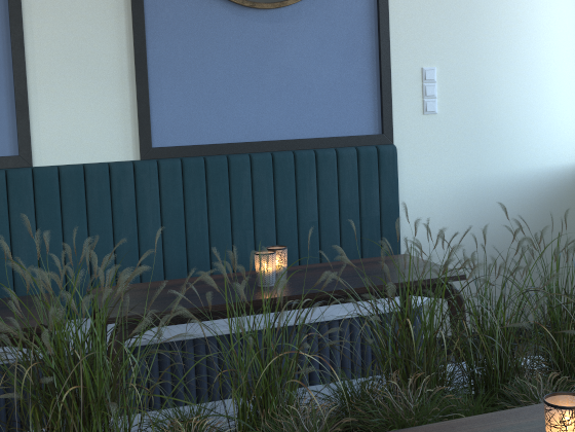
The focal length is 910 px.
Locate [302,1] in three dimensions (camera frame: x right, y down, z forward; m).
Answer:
(0.07, -1.06, 4.45)

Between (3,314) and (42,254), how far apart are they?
115 cm

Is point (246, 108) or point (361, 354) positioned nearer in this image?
point (361, 354)

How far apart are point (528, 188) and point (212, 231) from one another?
1.81m

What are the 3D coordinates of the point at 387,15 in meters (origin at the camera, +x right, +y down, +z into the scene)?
(0.51, -1.02, 4.58)

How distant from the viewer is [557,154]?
5.01 metres

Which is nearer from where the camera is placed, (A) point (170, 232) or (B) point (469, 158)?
(A) point (170, 232)

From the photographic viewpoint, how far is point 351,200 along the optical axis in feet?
15.0

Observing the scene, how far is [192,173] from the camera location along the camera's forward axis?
4.29 meters

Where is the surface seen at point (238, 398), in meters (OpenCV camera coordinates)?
(-0.12, 0.46, 2.35)

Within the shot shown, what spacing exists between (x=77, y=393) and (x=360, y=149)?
2.59 meters

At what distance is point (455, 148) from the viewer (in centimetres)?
481

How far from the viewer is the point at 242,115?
4.42 meters

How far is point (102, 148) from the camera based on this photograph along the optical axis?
4.22 meters

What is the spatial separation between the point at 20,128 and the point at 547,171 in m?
2.80

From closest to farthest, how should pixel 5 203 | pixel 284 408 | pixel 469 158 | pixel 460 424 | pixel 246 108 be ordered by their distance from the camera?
pixel 460 424, pixel 284 408, pixel 5 203, pixel 246 108, pixel 469 158

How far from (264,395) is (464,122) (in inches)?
111

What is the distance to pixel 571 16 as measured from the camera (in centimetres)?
495

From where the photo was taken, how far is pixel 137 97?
423 cm

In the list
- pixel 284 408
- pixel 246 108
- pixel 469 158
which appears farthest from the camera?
pixel 469 158

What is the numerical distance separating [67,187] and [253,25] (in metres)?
1.17

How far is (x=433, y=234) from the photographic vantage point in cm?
482
